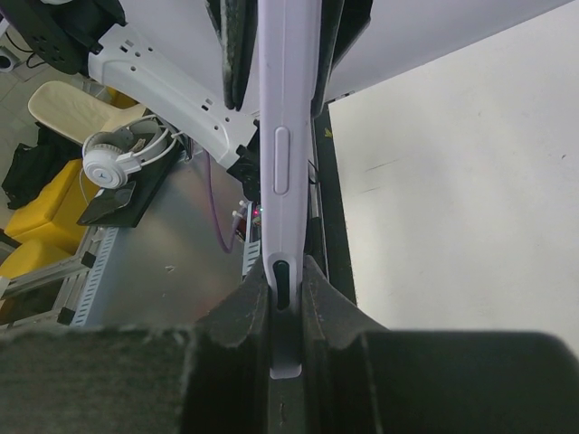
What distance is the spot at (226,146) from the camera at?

about 17.2 in

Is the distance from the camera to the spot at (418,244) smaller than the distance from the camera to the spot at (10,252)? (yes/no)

yes

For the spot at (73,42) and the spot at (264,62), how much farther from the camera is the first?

about 11.2 in

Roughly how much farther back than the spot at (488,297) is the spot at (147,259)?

about 11.8 in

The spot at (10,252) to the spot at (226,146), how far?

about 103.1 in

